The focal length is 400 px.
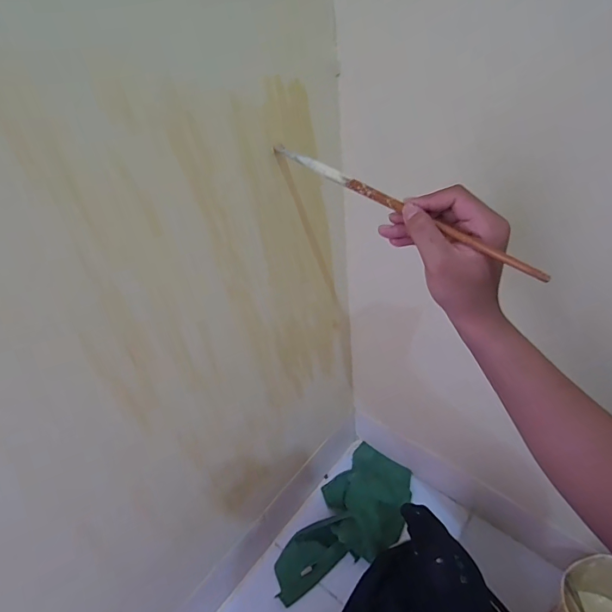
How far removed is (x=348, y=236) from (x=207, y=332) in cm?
25.8

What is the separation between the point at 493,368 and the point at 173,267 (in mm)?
316

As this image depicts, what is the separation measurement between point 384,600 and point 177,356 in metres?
0.426

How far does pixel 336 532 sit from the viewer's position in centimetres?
69.0

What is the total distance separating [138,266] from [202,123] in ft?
0.456

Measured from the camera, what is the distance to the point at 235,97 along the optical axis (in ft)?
1.249

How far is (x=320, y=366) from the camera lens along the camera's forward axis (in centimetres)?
66.6

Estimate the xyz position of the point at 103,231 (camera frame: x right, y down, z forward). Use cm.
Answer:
(-16.1, -6.0, 34.0)

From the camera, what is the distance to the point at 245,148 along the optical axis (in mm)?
412

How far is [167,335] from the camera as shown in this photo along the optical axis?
421 millimetres

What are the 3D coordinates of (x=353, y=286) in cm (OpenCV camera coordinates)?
(7.8, -3.2, 64.3)

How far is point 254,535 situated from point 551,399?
1.768 feet

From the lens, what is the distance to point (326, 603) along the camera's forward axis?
64.2 cm

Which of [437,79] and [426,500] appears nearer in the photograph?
[437,79]

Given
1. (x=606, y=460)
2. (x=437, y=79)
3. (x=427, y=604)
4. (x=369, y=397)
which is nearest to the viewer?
(x=606, y=460)

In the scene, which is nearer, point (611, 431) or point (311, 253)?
point (611, 431)

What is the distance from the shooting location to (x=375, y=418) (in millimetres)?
790

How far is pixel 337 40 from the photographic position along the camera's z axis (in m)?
0.452

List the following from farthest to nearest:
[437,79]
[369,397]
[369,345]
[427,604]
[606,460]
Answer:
[369,397], [369,345], [427,604], [437,79], [606,460]

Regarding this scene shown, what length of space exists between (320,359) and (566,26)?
1.679 ft

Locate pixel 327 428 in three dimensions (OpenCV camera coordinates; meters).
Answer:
(0.042, 0.225, 0.749)

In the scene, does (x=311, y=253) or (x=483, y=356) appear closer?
(x=483, y=356)

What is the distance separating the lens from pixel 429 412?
669 millimetres
